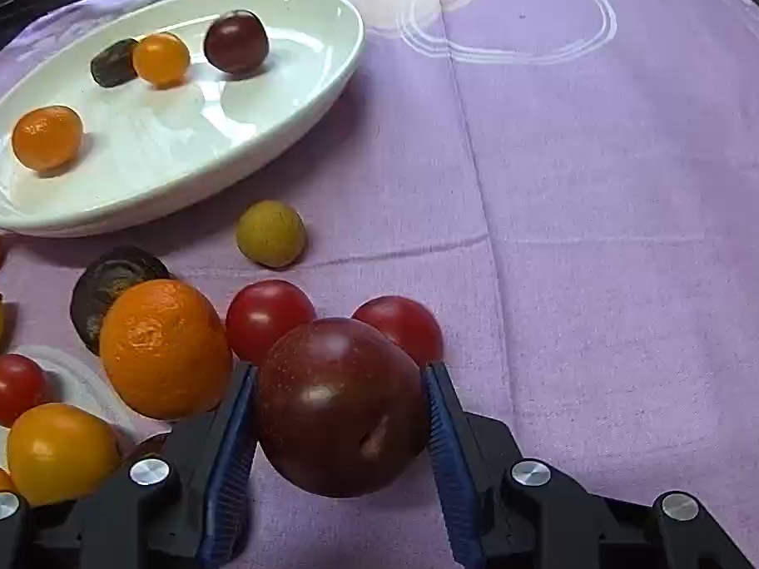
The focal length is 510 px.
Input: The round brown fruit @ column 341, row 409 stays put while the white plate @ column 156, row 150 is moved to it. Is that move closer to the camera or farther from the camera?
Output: Closer.
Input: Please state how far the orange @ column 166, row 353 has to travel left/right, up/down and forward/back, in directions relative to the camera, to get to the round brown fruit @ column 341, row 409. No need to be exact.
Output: 50 mm to the right, 2 mm down, 39 mm back.
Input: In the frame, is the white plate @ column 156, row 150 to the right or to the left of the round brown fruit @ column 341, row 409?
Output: Left.
